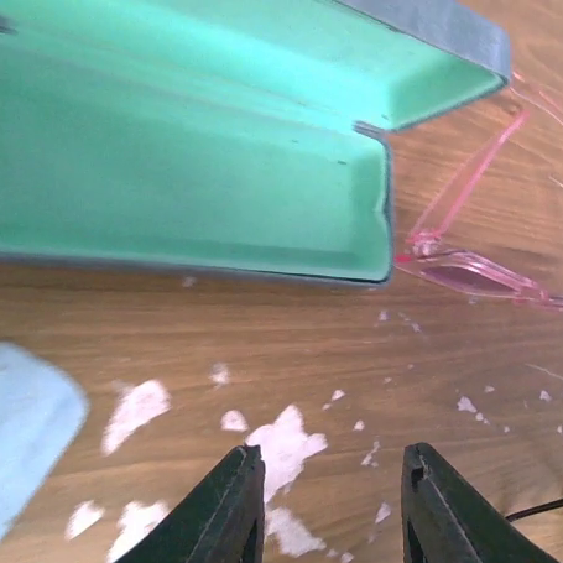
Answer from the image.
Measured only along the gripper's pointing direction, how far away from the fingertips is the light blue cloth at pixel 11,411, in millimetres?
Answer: About 46 mm
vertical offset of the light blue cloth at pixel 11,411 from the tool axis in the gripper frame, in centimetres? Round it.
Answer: Down by 2 cm
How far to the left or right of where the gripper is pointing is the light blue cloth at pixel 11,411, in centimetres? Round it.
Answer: Left by 10 cm
